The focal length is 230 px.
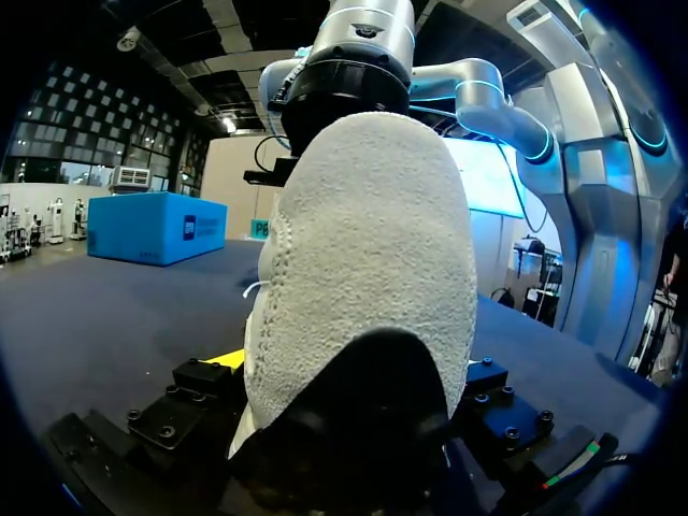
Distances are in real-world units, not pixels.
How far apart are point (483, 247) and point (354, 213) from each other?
8.931 feet

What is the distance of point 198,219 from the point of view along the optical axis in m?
0.467

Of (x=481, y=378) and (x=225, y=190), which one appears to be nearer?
(x=481, y=378)

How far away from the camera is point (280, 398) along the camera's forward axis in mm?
58

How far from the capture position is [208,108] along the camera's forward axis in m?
4.089

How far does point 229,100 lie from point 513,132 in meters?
6.245

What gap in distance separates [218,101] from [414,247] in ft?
21.418

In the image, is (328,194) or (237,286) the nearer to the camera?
(328,194)

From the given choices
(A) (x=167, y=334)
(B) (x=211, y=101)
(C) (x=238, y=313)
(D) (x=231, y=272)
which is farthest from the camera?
(B) (x=211, y=101)

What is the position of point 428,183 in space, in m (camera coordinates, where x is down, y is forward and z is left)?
(-0.027, 0.069, -0.029)

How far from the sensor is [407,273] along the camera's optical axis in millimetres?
63

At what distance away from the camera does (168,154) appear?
4.129m

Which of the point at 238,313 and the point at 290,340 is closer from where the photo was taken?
the point at 290,340

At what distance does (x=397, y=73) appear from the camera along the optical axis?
11.8 cm

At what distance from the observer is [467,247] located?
68 mm

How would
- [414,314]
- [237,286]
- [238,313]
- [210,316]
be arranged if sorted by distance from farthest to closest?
[237,286], [238,313], [210,316], [414,314]

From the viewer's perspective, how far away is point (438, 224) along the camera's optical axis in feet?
0.220

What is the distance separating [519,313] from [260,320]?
0.415m

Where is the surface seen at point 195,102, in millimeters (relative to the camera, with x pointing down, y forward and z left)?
(-4049, 3730, 3699)

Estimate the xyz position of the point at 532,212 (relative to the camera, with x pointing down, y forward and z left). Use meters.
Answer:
(-0.617, 1.977, -2.304)

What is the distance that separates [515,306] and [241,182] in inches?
139.46

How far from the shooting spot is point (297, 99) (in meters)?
0.082

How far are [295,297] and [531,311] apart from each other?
2672 millimetres
